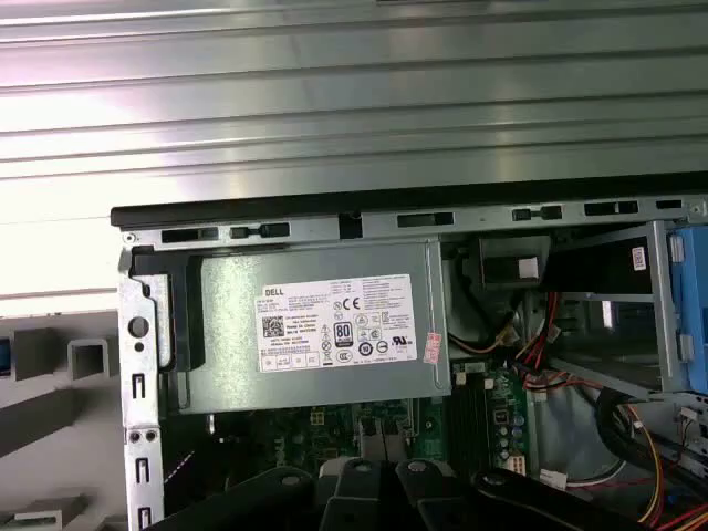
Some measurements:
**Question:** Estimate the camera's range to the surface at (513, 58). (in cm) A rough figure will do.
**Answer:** The surface at (513, 58) sits 39 cm from the camera.

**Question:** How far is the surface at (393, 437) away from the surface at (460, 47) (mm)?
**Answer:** The distance separating the surface at (393, 437) and the surface at (460, 47) is roughly 362 mm.

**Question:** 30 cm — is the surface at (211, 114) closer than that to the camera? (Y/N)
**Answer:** N.

